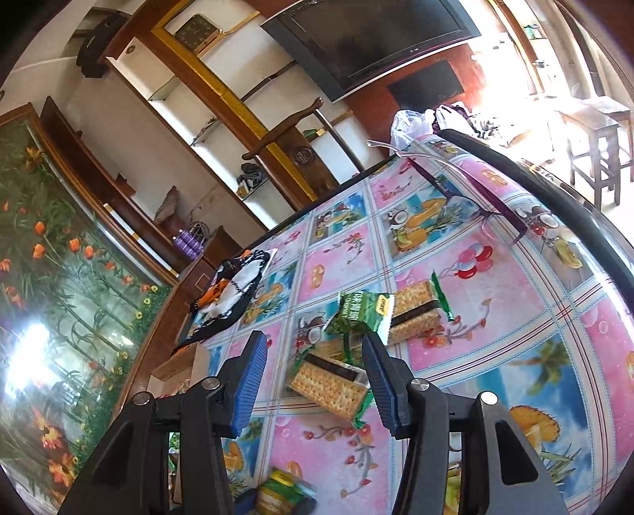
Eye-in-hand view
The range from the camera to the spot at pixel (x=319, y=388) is 0.210 metres.
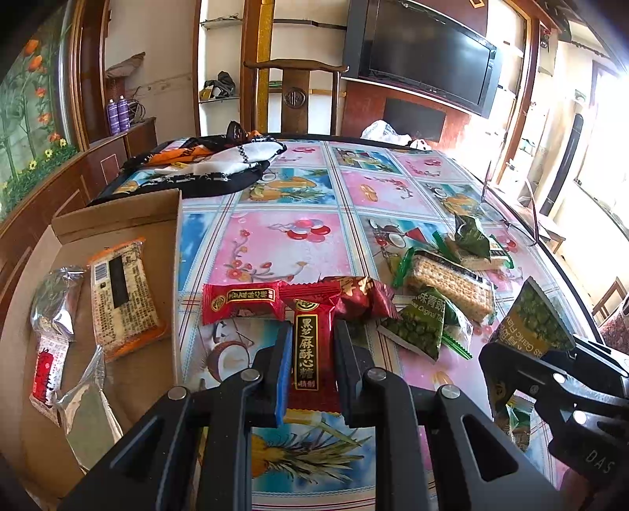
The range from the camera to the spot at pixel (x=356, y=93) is 1.236 metres.
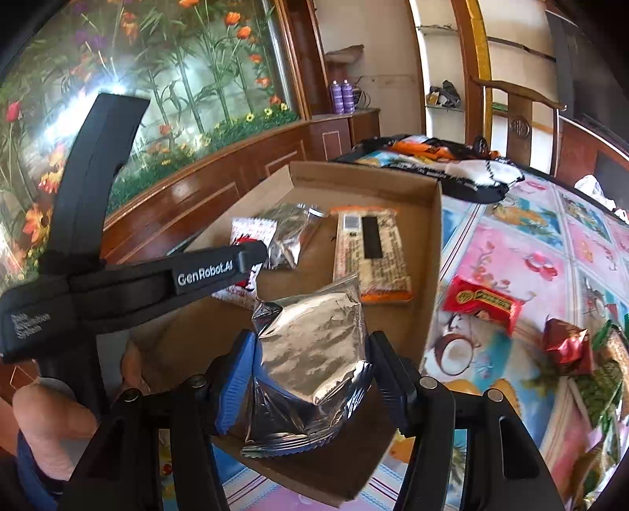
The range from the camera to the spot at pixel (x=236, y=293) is 0.189 metres.
